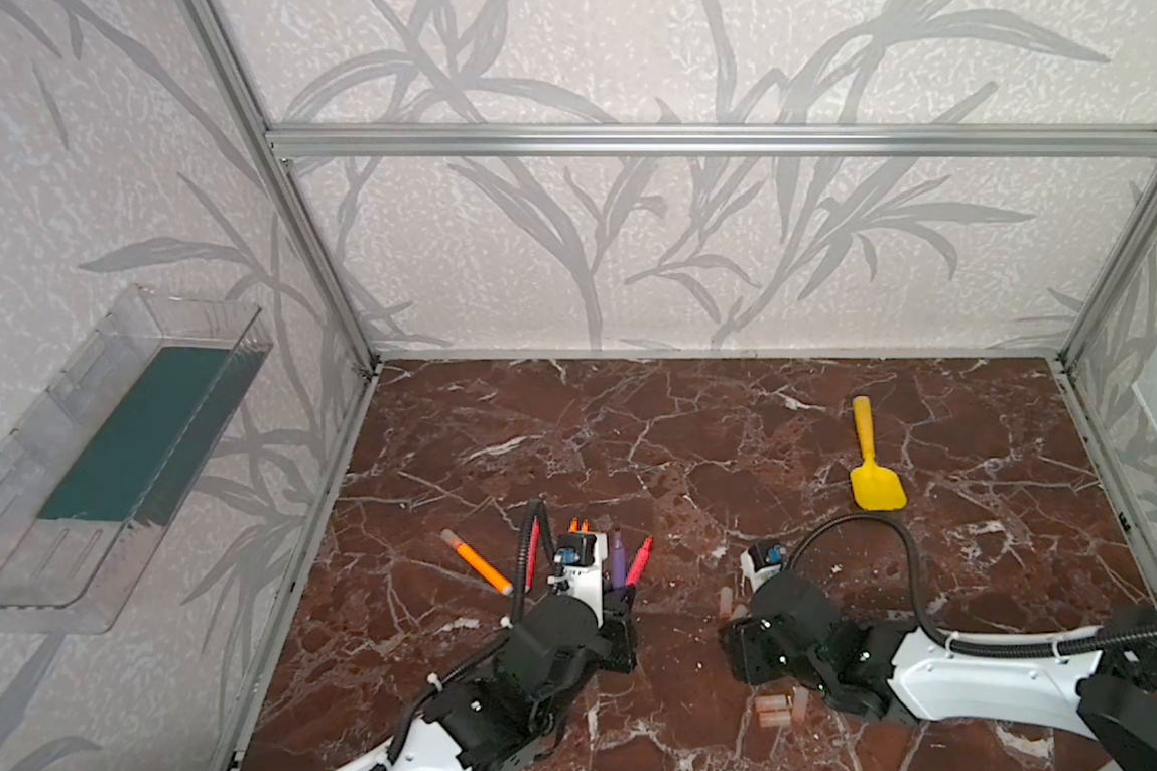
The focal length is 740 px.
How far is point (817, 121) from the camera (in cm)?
97.2
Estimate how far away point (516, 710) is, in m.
0.631
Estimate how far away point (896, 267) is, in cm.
115.8
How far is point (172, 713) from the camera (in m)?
0.823
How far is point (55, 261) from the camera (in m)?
0.670
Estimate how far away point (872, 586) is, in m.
0.972
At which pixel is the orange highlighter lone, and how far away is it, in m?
(498, 581), 0.967 m
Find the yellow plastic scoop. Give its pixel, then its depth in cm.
(875, 487), 106.1 cm
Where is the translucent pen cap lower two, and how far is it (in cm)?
(774, 709), 87.0 cm
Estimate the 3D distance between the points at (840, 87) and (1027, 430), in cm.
58.8
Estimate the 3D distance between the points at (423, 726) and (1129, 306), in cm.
112.6
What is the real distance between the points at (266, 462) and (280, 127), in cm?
43.9
